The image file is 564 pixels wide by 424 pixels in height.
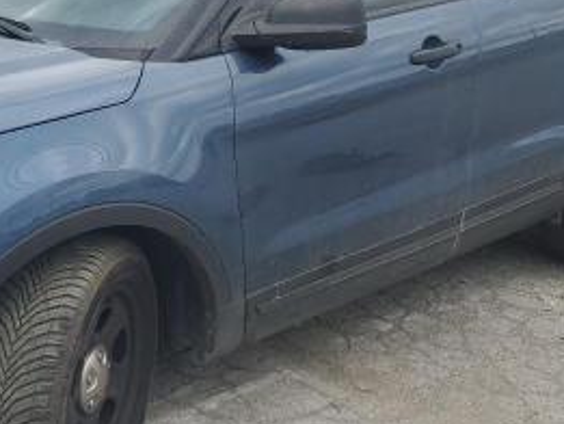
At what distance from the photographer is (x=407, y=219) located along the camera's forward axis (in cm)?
376

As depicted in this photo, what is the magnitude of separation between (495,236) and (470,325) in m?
0.36

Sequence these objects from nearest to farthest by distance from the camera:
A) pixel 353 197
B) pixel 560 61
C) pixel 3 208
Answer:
1. pixel 3 208
2. pixel 353 197
3. pixel 560 61

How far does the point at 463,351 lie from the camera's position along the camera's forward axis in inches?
164

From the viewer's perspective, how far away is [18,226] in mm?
2497

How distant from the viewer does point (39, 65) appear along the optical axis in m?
2.81

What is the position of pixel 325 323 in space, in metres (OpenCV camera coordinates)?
(0.16, 0.42, 4.32)

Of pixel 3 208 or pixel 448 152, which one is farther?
pixel 448 152

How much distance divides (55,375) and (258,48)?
42.7 inches

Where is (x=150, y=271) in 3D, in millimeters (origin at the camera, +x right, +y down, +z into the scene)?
(-351, 159, 2976)

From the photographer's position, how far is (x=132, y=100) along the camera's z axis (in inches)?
111

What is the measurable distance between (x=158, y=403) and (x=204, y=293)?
68 cm

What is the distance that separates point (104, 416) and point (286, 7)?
1201 millimetres

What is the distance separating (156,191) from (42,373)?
1.76 feet

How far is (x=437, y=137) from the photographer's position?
3.79 metres

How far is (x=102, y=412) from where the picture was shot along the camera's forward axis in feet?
9.74

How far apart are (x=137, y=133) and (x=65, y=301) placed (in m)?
0.46

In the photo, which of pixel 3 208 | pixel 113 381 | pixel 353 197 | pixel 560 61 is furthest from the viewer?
pixel 560 61

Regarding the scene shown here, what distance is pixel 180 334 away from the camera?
3202mm

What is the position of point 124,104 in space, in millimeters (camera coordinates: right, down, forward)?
(-396, -269, 2791)

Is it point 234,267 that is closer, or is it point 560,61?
point 234,267

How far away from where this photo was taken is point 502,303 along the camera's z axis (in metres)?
4.63
